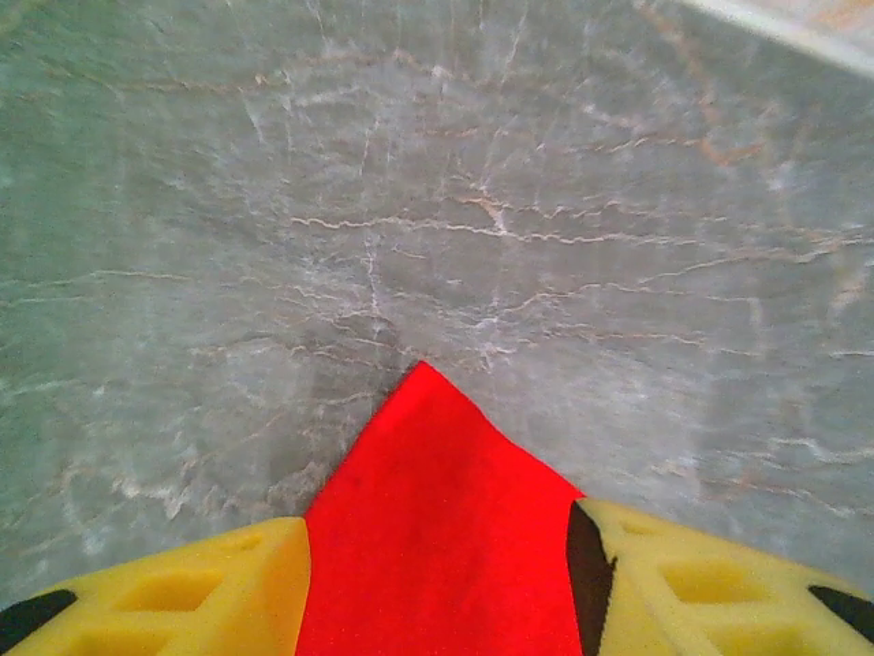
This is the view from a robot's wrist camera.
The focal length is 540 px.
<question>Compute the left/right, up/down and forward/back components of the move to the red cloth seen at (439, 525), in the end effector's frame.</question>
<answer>Right 0.001 m, then down 0.061 m, then forward 0.060 m</answer>
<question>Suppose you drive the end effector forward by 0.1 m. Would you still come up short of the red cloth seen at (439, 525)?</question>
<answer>No</answer>
